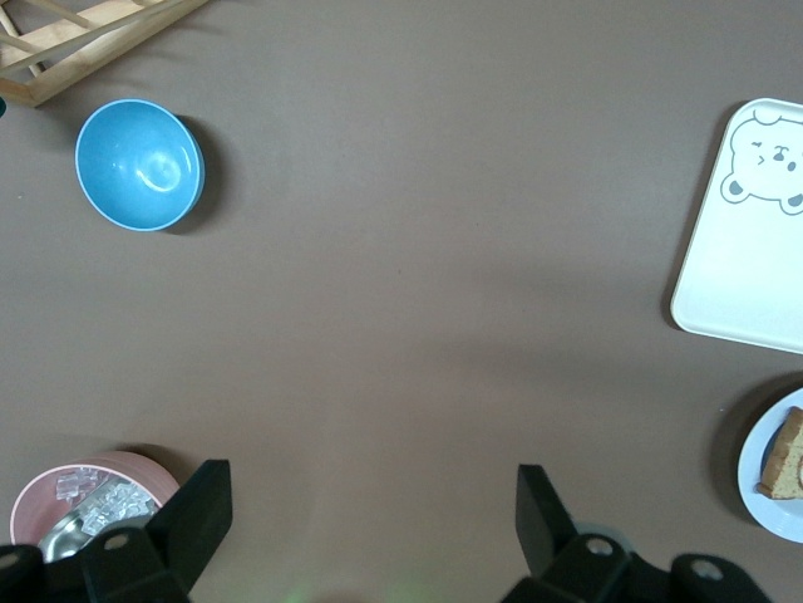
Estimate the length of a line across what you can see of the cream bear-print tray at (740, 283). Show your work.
Real size ≈ 26.3 cm
Opposite edges: (737, 112), (737, 341)
Size in the image = 341 - 112 = 229 px
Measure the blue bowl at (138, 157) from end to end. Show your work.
Real size ≈ 13.2 cm
Opposite edges: (95, 207), (179, 123)
Size in the image = sqrt((179 - 95)^2 + (207 - 123)^2) = 119 px
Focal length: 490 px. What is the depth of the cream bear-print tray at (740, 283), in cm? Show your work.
Depth = focal length * real size / size in the image = 490 * 26.3 / 229 = 56.3 cm
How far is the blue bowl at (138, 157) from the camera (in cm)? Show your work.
Depth = focal length * real size / size in the image = 490 * 13.2 / 119 = 54.4 cm
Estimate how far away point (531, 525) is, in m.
0.131
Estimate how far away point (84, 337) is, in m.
0.608
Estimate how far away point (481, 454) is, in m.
0.626
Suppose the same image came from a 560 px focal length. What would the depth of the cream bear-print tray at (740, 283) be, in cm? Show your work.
Depth = focal length * real size / size in the image = 560 * 26.3 / 229 = 64.3 cm
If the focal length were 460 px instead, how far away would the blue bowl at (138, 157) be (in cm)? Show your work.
Depth = focal length * real size / size in the image = 460 * 13.2 / 119 = 51.0 cm
